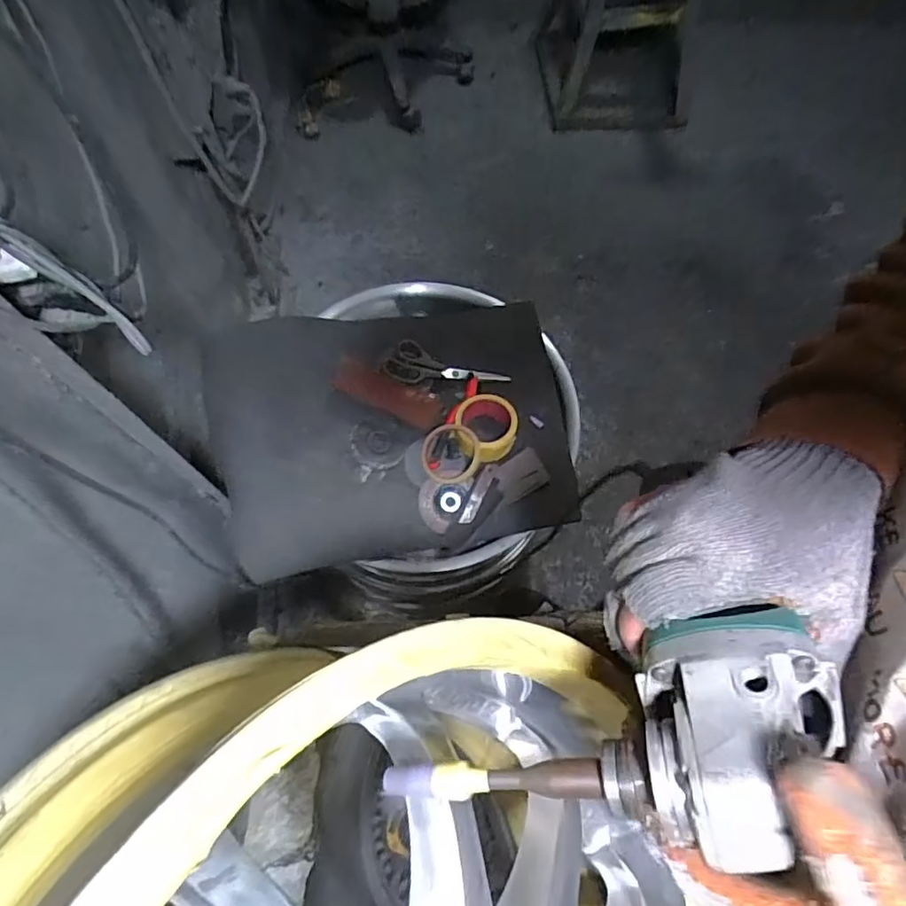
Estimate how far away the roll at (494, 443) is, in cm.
85.4
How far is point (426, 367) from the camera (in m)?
0.89
